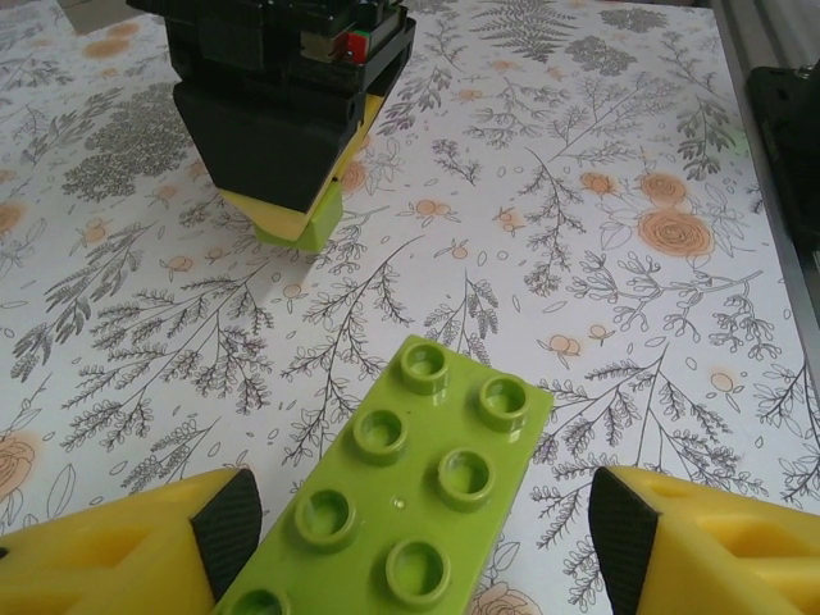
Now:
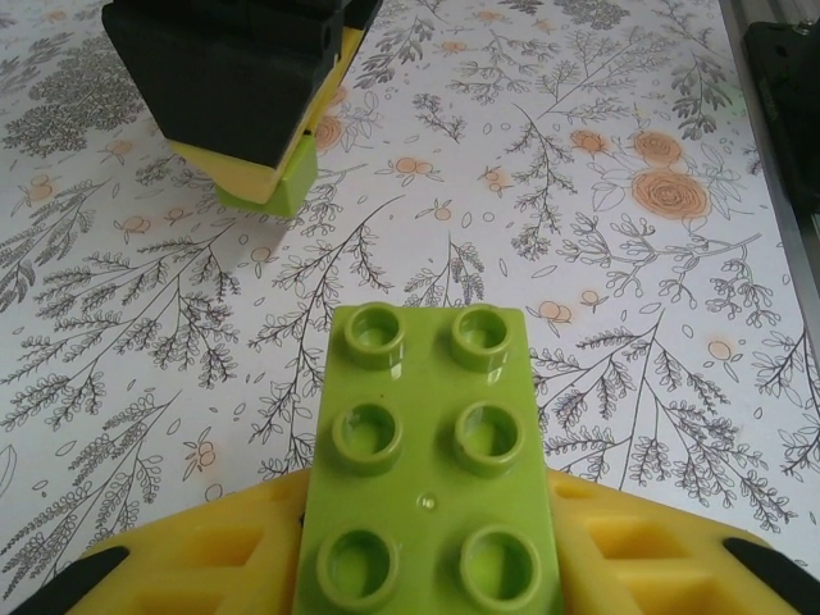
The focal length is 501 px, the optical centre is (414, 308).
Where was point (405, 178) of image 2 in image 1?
[425, 219]
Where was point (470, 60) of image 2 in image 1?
[486, 107]
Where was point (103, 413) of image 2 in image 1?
[151, 436]
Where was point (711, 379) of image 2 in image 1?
[714, 410]
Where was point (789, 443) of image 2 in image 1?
[789, 472]
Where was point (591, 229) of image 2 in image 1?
[599, 267]
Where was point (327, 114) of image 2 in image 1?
[352, 160]
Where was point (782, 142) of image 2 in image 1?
[783, 182]
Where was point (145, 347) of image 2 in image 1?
[188, 377]
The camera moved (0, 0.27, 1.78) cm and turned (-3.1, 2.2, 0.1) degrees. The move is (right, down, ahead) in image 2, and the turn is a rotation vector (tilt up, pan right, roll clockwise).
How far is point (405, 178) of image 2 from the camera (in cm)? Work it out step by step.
Match in image 1: (425, 219)
Lens distortion: small
With the camera's turn undone = (425, 219) rotated by (3.1, -2.2, -0.1) degrees = (406, 191)
Parallax in y = 191 − 178 = 13 px
Pixels from centre = 191 − 308 = -117 px
Depth = (focal length × move down − pixels from centre × move ahead) ÷ parallax = (501 × 0.27 − (-117) × 1.78) ÷ 13 = (135.27 − (-208.26)) ÷ 13 = 343.53 ÷ 13 = 26.4 cm
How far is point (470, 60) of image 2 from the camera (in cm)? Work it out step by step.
Match in image 1: (486, 107)
Lens distortion: small
With the camera's turn undone = (486, 107) rotated by (3.1, -2.2, -0.1) degrees = (468, 76)
Parallax in y = 76 − 60 = 16 px
Pixels from centre = 76 − 308 = -232 px
Depth = (focal length × move down − pixels from centre × move ahead) ÷ parallax = (501 × 0.27 − (-232) × 1.78) ÷ 16 = (135.27 − (-412.96)) ÷ 16 = 548.23 ÷ 16 = 34.3 cm
